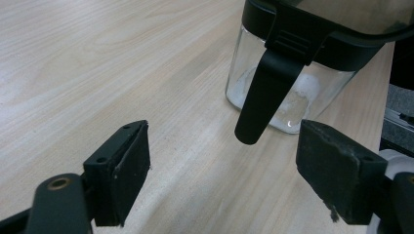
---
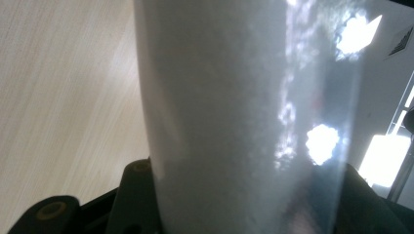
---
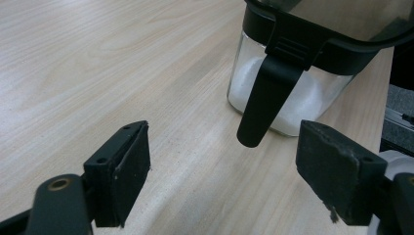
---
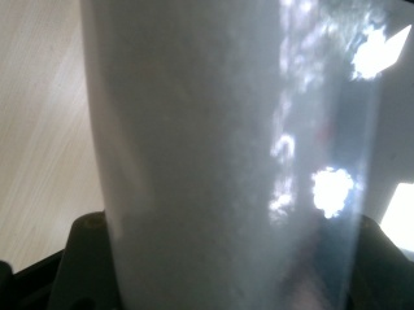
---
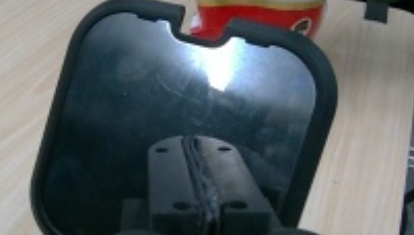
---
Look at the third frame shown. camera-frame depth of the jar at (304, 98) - 5 inches
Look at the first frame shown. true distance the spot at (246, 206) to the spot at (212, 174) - 1 inch
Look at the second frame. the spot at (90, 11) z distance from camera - 7 inches
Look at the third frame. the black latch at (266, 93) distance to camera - 4 inches
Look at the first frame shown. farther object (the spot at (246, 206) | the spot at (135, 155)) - the spot at (246, 206)
